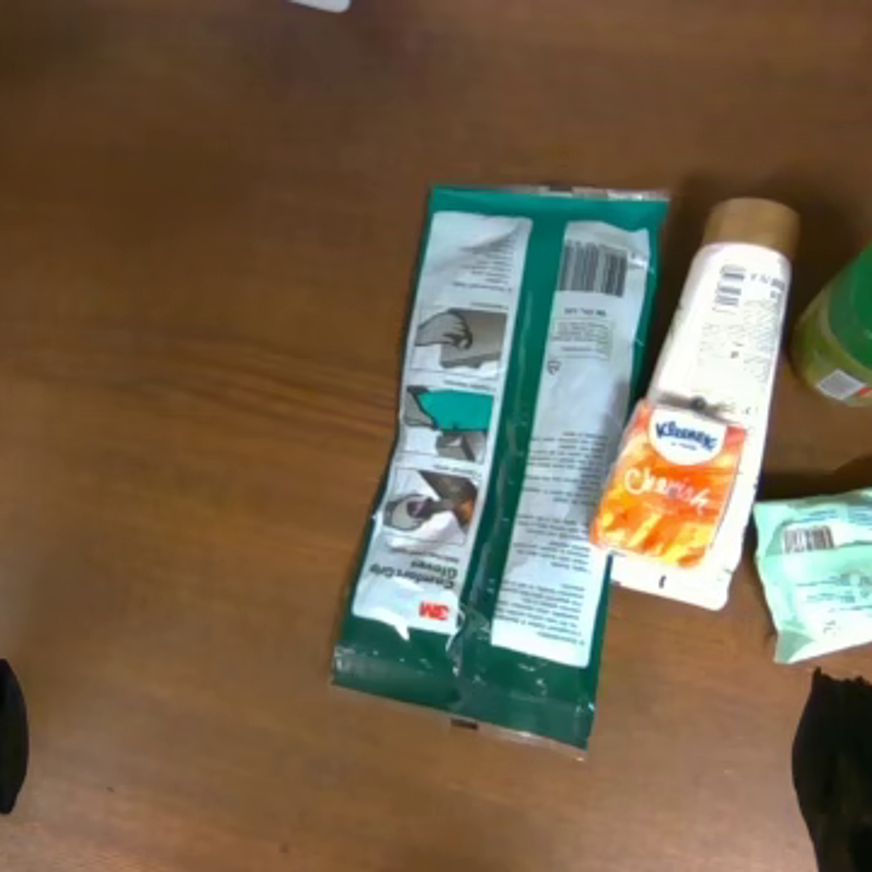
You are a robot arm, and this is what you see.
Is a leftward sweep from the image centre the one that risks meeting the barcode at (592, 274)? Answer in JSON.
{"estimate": "no"}
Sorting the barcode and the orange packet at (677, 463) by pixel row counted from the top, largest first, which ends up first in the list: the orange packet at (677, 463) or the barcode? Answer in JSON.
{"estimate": "the orange packet"}
